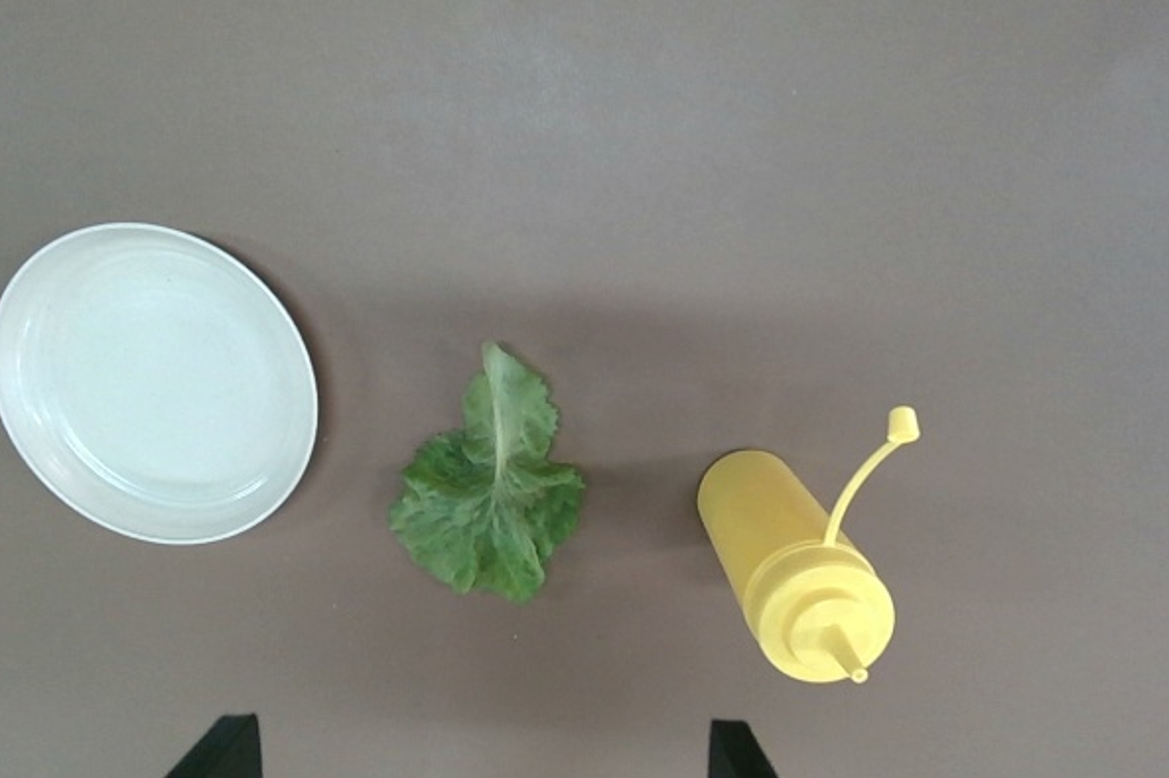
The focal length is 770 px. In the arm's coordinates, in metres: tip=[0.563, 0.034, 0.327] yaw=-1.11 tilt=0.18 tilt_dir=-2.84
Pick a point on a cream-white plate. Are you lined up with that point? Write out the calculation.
Cream-white plate: at (154, 379)
Going straight down, the gripper lands at: (534, 406)
Error right in the image ~ -0.237 m
Error up in the image ~ 0.019 m
Image right, in the arm's axes = (cos(yaw), sin(yaw)) = (cos(-1.11), sin(-1.11)) = (0.445, -0.896)
Image up, in the arm's axes = (-sin(yaw), cos(yaw)) = (0.896, 0.445)
Move = error right * image right + error up * image up = -0.237 * (0.445, -0.896) + 0.019 * (0.896, 0.445) = (-0.088, 0.221) m
Target = tip + move = (0.563, 0.034) + (-0.088, 0.221) = (0.475, 0.255) m
Length of the move = sqrt((-0.088)**2 + 0.221**2) = 0.238 m
Lined up (within 0.02 m)? 0.238 >= 0.02, so no
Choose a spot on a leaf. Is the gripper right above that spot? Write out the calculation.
Leaf: at (483, 513)
Going straight down, the gripper lands at: (534, 406)
Error right in the image ~ -0.032 m
Error up in the image ~ -0.068 m
Image right, in the arm's axes = (cos(yaw), sin(yaw)) = (cos(-1.11), sin(-1.11)) = (0.445, -0.896)
Image up, in the arm's axes = (-sin(yaw), cos(yaw)) = (0.896, 0.445)
Move = error right * image right + error up * image up = -0.032 * (0.445, -0.896) + (-0.068) * (0.896, 0.445) = (-0.075, -0.002) m
Target = tip + move = (0.563, 0.034) + (-0.075, -0.002) = (0.488, 0.032) m
Length of the move = sqrt((-0.075)**2 + (-0.002)**2) = 0.075 m
Lined up (within 0.02 m)? 0.075 >= 0.02, so no
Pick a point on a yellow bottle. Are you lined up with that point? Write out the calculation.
Yellow bottle: at (817, 605)
Going straight down, the gripper lands at: (534, 406)
Error right in the image ~ 0.126 m
Error up in the image ~ -0.054 m
Image right, in the arm's axes = (cos(yaw), sin(yaw)) = (cos(-1.11), sin(-1.11)) = (0.445, -0.896)
Image up, in the arm's axes = (-sin(yaw), cos(yaw)) = (0.896, 0.445)
Move = error right * image right + error up * image up = 0.126 * (0.445, -0.896) + (-0.054) * (0.896, 0.445) = (0.008, -0.137) m
Target = tip + move = (0.563, 0.034) + (0.008, -0.137) = (0.571, -0.103) m
Length of the move = sqrt(0.008**2 + (-0.137)**2) = 0.137 m
Lined up (within 0.02 m)? 0.137 >= 0.02, so no
